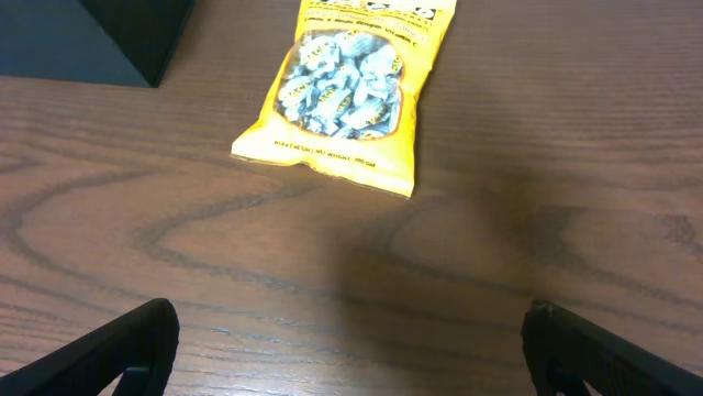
alignment move for the packet? In inches, please. Tell me briefly.
Answer:
Just 0.3 inches left and 0.9 inches up.
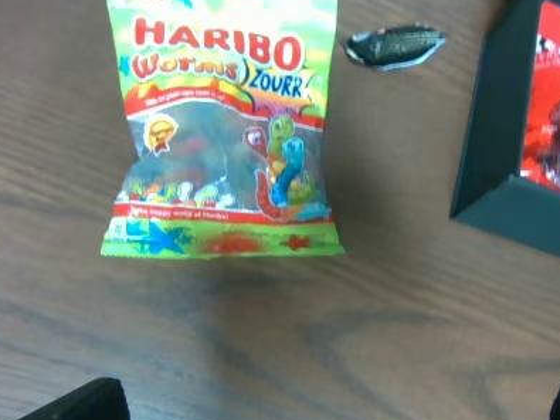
alignment move for the Haribo packet located at 223,47? In inches, please. Tell me briefly.
Answer:
Just 2.8 inches left and 2.2 inches up.
